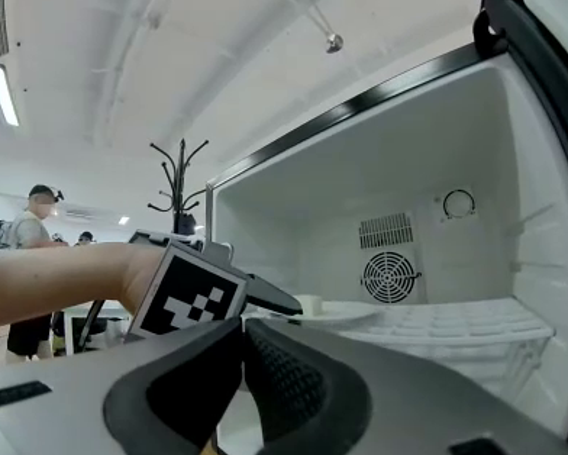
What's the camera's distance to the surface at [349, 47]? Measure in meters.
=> Maybe 2.75 m.
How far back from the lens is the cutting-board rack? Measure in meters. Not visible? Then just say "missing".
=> missing
